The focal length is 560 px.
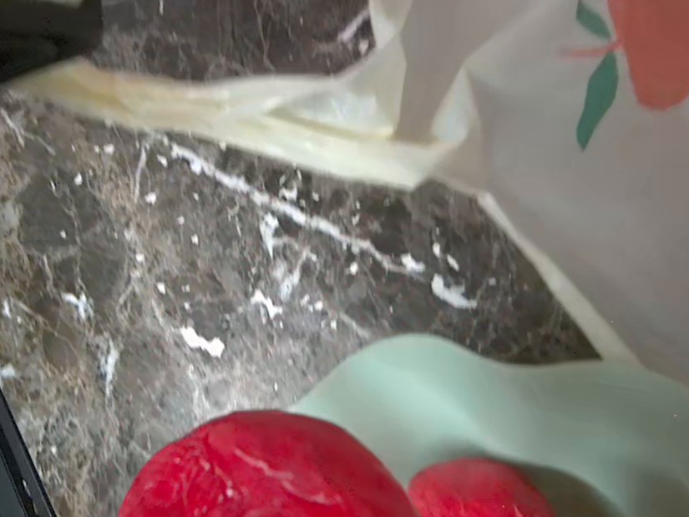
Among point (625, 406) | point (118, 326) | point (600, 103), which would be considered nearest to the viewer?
point (625, 406)

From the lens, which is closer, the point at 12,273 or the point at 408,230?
the point at 408,230

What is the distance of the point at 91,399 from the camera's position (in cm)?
32.3

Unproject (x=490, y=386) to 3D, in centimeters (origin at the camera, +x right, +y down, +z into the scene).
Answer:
(4.6, 3.9, 19.1)

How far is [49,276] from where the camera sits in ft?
1.172

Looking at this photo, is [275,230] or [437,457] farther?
[275,230]

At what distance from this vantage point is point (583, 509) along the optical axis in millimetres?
190

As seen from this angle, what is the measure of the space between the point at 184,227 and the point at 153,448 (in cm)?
11.8

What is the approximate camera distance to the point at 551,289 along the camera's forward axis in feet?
0.813

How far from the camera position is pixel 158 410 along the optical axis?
0.305 meters

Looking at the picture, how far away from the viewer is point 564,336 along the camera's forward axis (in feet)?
0.795

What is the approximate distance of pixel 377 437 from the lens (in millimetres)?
205

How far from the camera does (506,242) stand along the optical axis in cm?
25.8

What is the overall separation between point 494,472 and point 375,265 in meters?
0.109

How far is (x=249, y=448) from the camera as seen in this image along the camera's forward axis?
8.4 centimetres

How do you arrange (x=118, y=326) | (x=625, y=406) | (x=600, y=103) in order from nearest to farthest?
(x=625, y=406) → (x=600, y=103) → (x=118, y=326)

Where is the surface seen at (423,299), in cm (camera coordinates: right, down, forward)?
(3.4, 1.8, 26.6)

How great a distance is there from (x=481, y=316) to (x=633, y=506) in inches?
3.60

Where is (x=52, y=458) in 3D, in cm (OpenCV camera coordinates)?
(-18.1, 11.5, 32.5)

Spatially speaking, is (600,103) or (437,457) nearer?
(437,457)

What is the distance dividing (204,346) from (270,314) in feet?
0.143

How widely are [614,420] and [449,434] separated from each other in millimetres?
50

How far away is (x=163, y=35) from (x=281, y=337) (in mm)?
212
